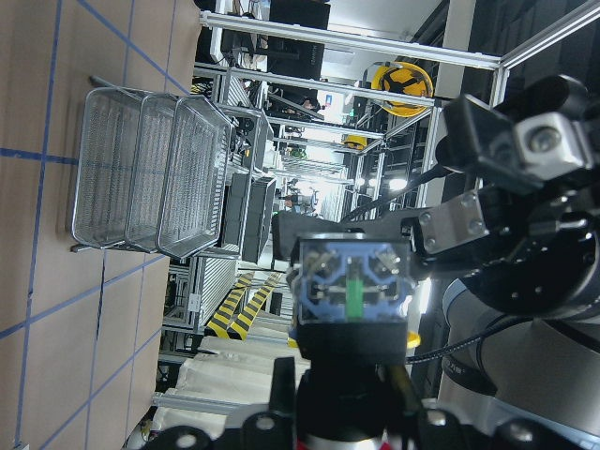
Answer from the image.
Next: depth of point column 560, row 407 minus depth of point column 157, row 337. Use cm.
-102.8
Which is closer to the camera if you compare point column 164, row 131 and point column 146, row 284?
point column 164, row 131
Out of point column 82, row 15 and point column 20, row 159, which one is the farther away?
point column 82, row 15
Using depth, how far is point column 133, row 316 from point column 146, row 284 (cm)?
10.4
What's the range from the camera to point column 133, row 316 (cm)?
107.8
